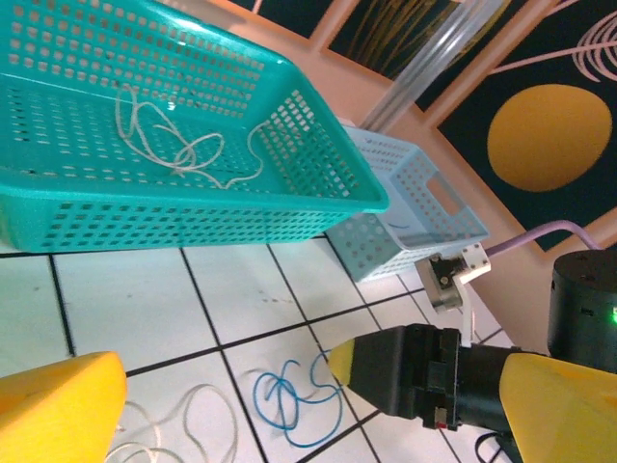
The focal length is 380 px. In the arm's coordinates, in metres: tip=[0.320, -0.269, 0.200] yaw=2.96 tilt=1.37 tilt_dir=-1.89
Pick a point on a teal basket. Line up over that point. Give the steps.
Teal basket: at (78, 192)
Going straight down, the gripper lands: below the picture
Error right in the picture: about -0.084 m
Error up in the picture: about 0.105 m
Picture right, in the arm's axes = (cos(yaw), sin(yaw)) = (cos(2.96), sin(2.96)) = (-0.984, 0.181)
Picture up, in the arm's axes = (-sin(yaw), cos(yaw)) = (-0.181, -0.984)
Move = error right * picture right + error up * picture up = -0.084 * (-0.984, 0.181) + 0.105 * (-0.181, -0.984) = (0.064, -0.119) m
New position = tip + move = (0.320, -0.269) + (0.064, -0.119) = (0.384, -0.388) m
Distance to move = sqrt(0.064^2 + (-0.119)^2) = 0.135 m
Already lined up (within 0.02 m)? 0.135 >= 0.02, so no
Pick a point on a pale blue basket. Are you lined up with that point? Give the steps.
Pale blue basket: at (380, 245)
Going straight down, the gripper lands: below the picture
Error right in the picture: about 0.176 m
Error up in the picture: about 0.265 m
Picture right, in the arm's axes = (cos(yaw), sin(yaw)) = (cos(2.96), sin(2.96)) = (-0.984, 0.181)
Picture up, in the arm's axes = (-sin(yaw), cos(yaw)) = (-0.181, -0.984)
Move = error right * picture right + error up * picture up = 0.176 * (-0.984, 0.181) + 0.265 * (-0.181, -0.984) = (-0.221, -0.229) m
New position = tip + move = (0.320, -0.269) + (-0.221, -0.229) = (0.099, -0.498) m
Distance to move = sqrt((-0.221)^2 + (-0.229)^2) = 0.318 m
Lined up (within 0.02 m)? 0.318 >= 0.02, so no
